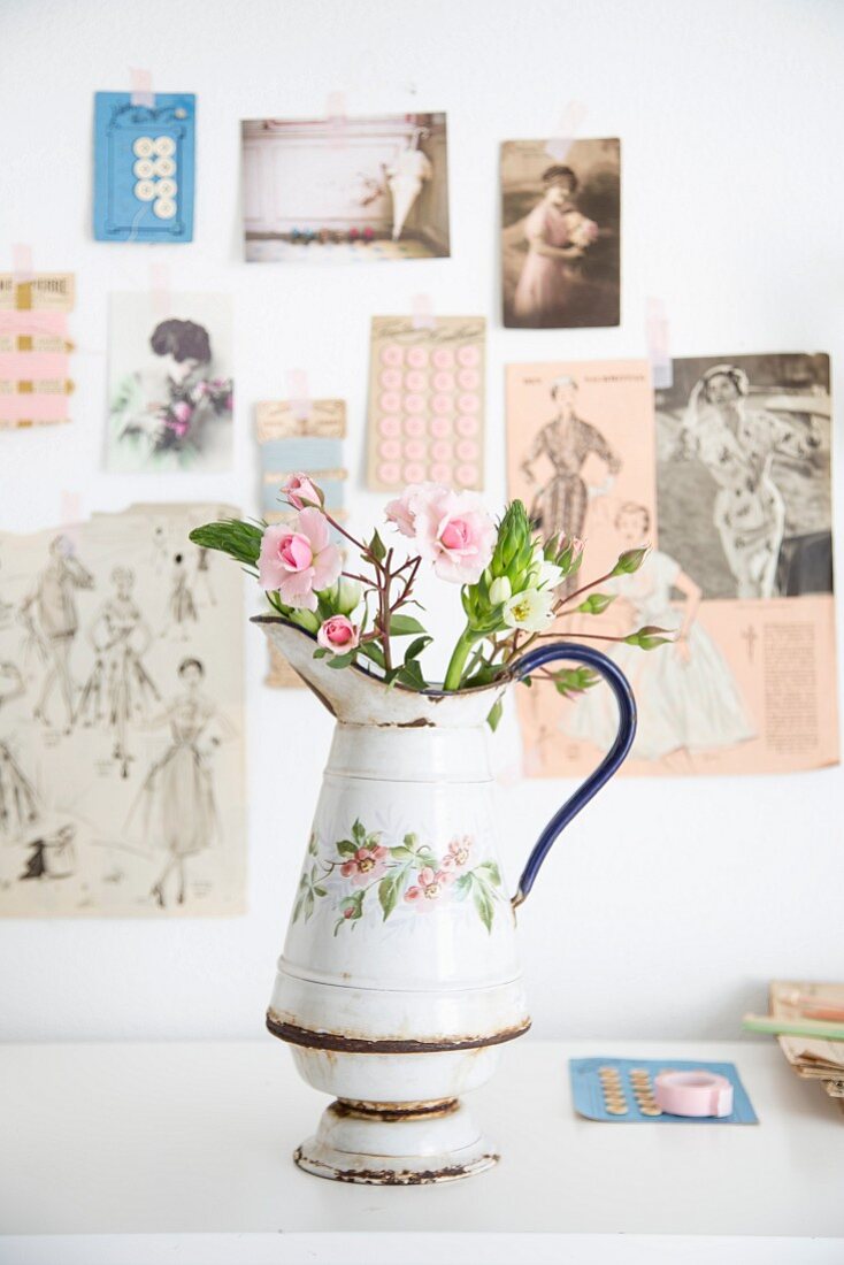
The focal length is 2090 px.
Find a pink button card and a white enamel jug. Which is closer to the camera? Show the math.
Pink button card: at (427, 403), depth ≈ 152.5 cm
White enamel jug: at (406, 920), depth ≈ 119.7 cm
Depths: 119.7 < 152.5
Closer: white enamel jug
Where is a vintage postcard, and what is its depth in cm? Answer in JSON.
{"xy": [344, 188], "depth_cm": 152.9}
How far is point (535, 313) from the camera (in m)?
1.521
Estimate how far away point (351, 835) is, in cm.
121.4
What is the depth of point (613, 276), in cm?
151.9
